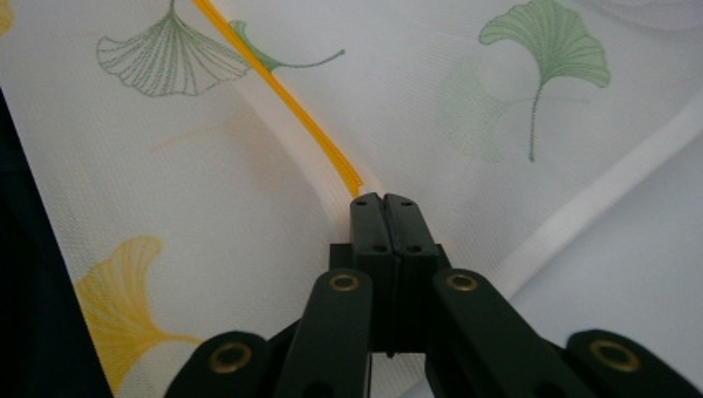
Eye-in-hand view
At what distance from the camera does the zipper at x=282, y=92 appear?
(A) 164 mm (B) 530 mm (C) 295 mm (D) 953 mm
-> A
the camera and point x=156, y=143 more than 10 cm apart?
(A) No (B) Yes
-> B
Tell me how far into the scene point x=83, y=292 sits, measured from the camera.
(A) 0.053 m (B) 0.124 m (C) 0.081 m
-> B
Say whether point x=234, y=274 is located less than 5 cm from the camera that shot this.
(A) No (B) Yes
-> A
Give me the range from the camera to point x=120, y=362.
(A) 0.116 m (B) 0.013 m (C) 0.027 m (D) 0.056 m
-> A
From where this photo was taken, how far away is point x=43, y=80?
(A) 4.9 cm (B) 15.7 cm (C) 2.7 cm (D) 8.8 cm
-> B
